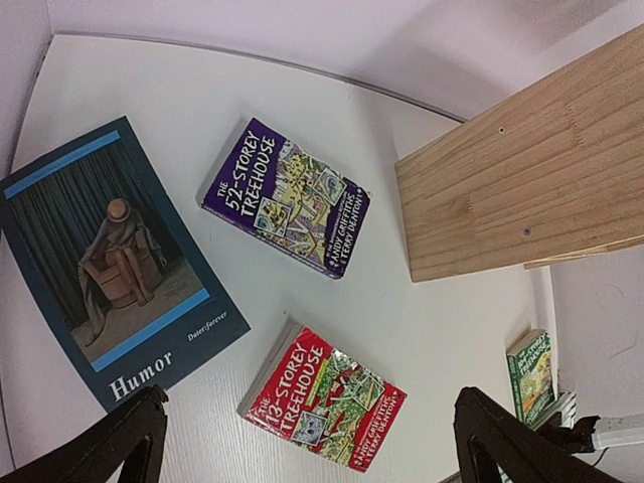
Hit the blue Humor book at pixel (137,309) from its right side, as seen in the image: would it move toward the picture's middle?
no
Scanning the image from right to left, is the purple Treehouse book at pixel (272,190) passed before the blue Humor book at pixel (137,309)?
yes
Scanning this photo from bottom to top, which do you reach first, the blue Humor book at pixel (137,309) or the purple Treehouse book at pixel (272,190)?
the blue Humor book
